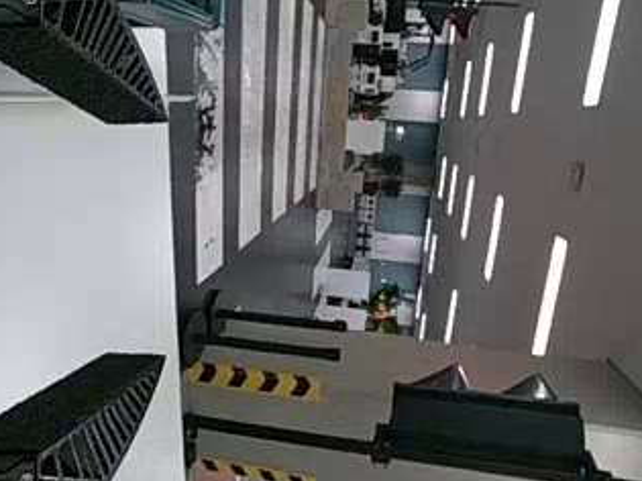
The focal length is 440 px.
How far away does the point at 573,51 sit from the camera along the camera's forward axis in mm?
4173

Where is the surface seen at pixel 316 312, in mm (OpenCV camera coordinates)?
(-74, 1275, 7811)

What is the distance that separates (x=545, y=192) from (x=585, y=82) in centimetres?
114.9

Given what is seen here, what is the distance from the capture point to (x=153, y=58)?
0.576 m

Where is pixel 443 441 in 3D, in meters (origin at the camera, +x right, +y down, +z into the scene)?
(0.470, 0.774, 1.694)

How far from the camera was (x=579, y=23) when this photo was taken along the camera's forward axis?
4.105m

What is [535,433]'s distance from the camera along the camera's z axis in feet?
5.438

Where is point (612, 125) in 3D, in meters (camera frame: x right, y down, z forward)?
(2.199, -0.872, 3.290)

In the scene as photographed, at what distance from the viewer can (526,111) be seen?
17.887ft

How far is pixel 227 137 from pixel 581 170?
295.5cm

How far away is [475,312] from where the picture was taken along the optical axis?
699.3 cm

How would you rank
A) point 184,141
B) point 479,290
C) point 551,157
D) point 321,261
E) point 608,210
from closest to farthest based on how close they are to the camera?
point 184,141
point 608,210
point 551,157
point 479,290
point 321,261

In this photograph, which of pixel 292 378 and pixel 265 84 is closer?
pixel 292 378

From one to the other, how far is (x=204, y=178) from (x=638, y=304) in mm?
2788

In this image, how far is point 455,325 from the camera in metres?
8.404

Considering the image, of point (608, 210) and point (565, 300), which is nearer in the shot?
point (608, 210)

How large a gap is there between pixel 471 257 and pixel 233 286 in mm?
5466

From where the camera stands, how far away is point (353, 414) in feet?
8.317

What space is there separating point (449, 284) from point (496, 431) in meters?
8.114

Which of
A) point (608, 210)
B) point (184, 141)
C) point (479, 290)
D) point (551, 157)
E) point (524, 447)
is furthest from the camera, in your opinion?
point (479, 290)

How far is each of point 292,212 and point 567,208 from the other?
280.0 centimetres

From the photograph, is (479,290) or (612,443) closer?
(612,443)

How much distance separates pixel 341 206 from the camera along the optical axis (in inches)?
273.25
